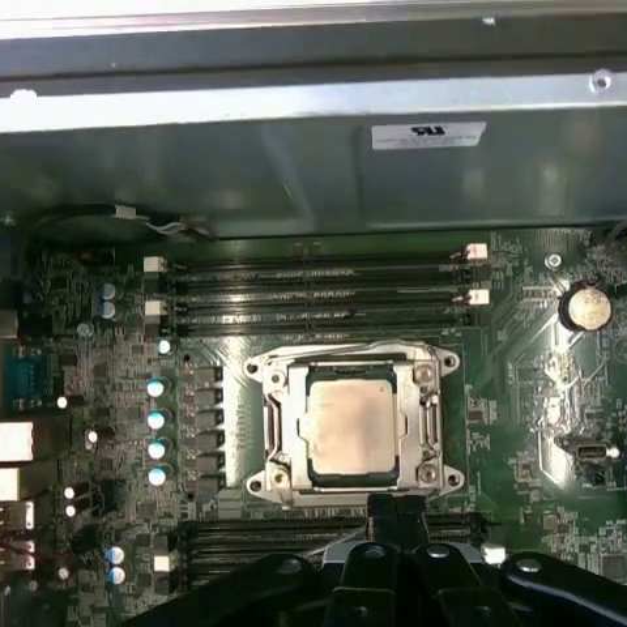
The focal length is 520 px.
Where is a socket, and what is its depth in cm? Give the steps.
Location: (281, 438)
Edges: (264, 428), (440, 420)
Size in the image = √((440 − 264)² + (428 − 420)²) = 176 px
Physical size ≈ 8.2 cm
Distance from the camera = focal length × physical size ÷ size in the image = 520 × 8.2 ÷ 176 = 24.2 cm
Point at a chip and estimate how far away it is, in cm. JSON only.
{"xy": [355, 426], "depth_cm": 23.9}
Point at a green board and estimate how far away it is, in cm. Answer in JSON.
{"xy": [536, 393], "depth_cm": 24.7}
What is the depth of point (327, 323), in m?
0.247
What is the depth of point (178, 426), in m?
0.249
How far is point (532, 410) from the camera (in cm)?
24.6
